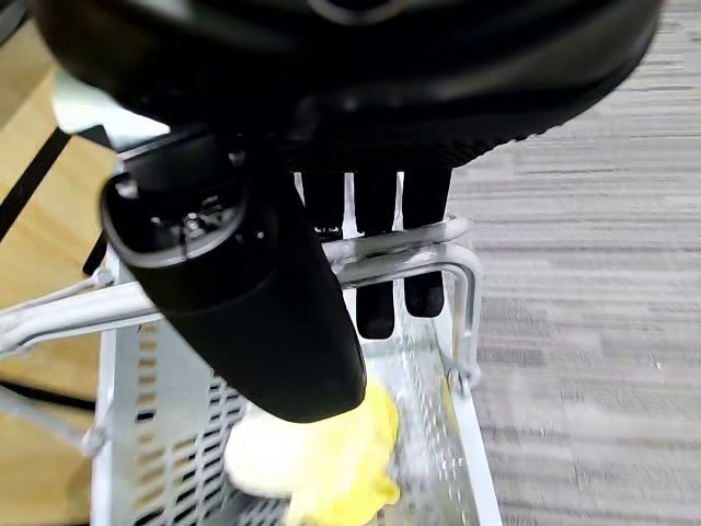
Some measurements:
Relative to the camera, pixel (392, 492) sits at a depth of 30.8 cm.
In camera coordinates, pixel (502, 180) has a depth of 82.5 cm.
Pixel (496, 366) sits 59.8 cm from the camera.
The estimated depth of pixel (550, 181) from the camera is 79.9 cm.
Pixel (577, 464) sits 50.7 cm from the camera.
